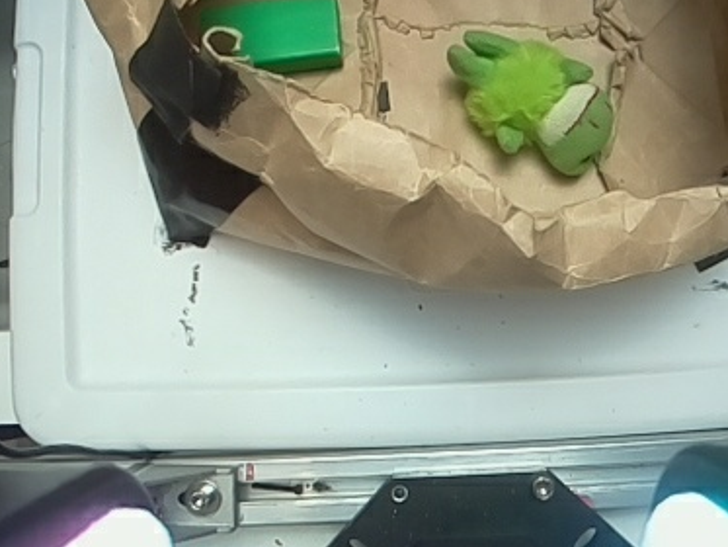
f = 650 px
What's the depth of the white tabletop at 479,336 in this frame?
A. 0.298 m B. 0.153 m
A.
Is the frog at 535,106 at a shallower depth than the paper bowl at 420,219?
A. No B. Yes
A.
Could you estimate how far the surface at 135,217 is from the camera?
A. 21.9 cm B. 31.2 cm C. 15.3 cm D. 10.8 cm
B.
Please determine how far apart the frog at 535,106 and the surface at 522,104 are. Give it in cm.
0.6 cm.
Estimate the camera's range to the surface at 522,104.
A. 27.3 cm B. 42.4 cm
A.
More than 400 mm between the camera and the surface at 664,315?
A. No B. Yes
A.
